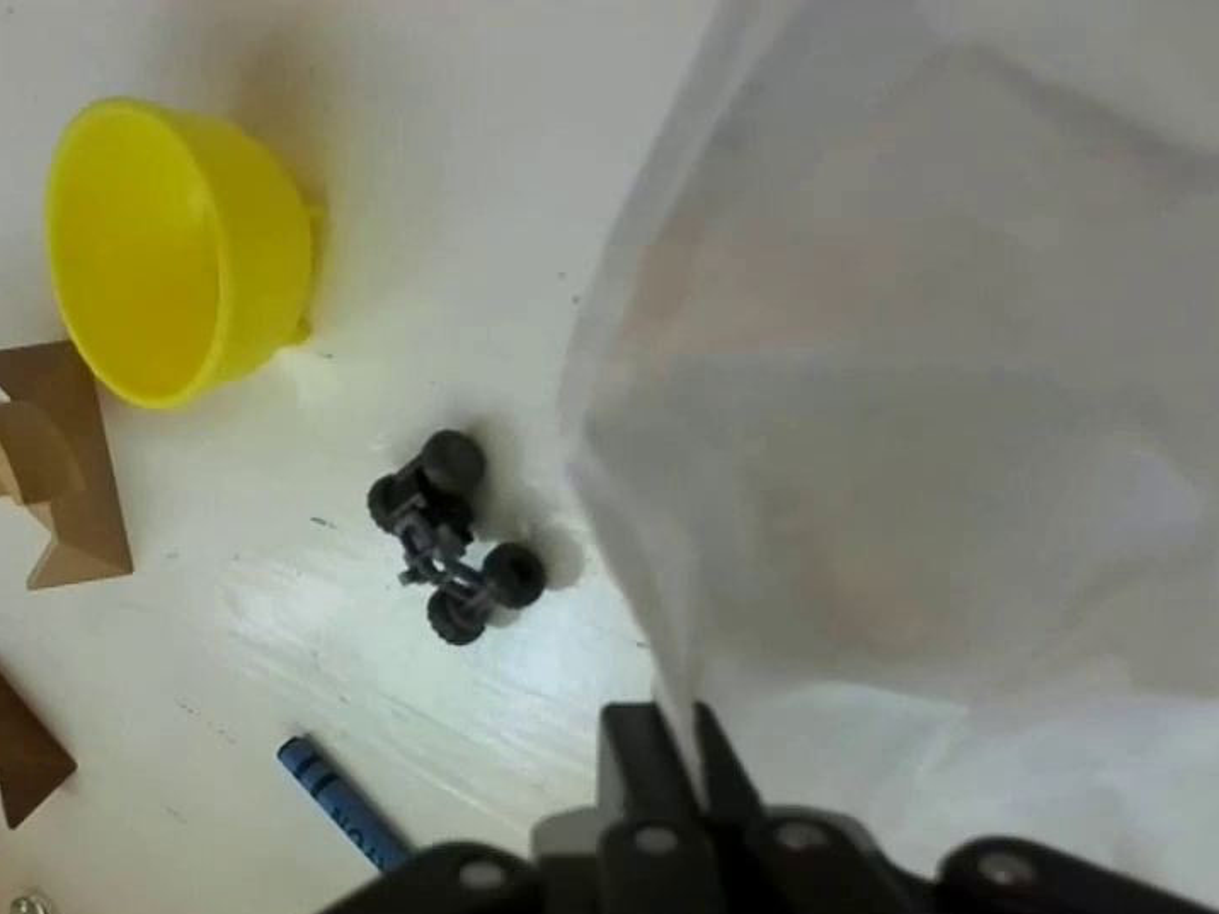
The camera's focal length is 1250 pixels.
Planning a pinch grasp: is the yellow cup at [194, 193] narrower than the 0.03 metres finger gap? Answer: Nope.
